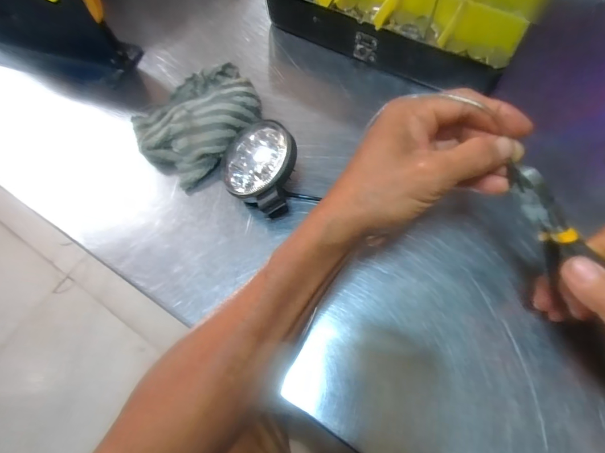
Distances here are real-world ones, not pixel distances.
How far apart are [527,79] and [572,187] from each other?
15.1 centimetres

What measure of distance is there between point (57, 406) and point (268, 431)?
909 mm

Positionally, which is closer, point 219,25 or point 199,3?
point 219,25

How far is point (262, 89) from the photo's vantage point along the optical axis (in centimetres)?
40.4

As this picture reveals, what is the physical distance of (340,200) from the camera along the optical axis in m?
0.22

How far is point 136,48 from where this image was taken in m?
0.44

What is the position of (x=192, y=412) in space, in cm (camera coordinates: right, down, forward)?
(-7.1, 12.1, 22.1)

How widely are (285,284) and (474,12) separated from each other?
0.38 meters

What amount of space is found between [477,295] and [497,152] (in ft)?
0.47

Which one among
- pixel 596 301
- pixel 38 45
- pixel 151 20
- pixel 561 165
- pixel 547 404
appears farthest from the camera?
pixel 151 20

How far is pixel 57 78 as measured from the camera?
0.43 meters

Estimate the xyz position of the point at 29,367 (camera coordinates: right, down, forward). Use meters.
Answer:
(-0.800, 0.413, 0.996)

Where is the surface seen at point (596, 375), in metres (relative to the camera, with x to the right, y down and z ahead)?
(0.231, 0.118, 0.268)

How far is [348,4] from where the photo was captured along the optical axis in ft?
1.40

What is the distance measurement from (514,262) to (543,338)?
0.07m

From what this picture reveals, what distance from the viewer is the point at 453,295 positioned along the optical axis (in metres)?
0.30

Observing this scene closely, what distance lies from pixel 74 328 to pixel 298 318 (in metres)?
1.11

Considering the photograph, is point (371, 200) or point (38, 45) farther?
point (38, 45)

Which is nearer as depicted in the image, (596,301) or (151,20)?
(596,301)

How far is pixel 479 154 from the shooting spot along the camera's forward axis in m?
0.20

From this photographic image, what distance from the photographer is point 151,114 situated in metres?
0.39

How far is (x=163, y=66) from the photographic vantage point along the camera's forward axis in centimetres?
42.2

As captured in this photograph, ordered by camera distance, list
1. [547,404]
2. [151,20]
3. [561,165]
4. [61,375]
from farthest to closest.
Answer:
[61,375], [151,20], [561,165], [547,404]
